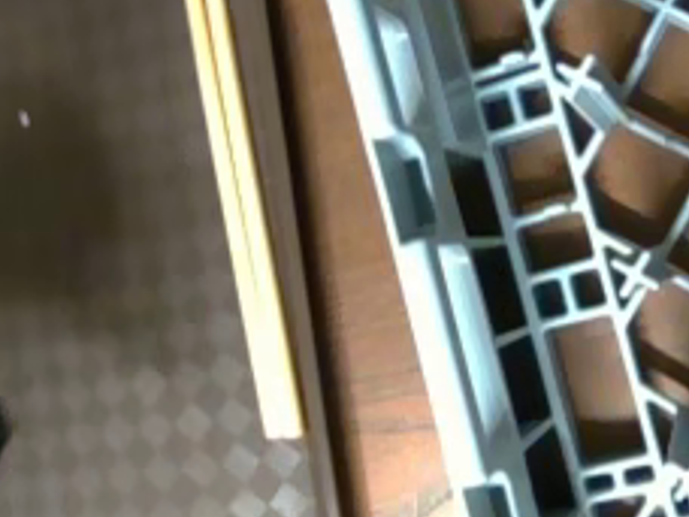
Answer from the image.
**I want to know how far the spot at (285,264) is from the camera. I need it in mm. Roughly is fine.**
377 mm.

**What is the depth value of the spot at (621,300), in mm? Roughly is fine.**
323 mm.

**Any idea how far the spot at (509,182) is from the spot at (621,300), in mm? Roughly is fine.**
56 mm.

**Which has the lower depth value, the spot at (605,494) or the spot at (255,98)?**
The spot at (605,494).

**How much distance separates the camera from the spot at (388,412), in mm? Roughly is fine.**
367 mm.

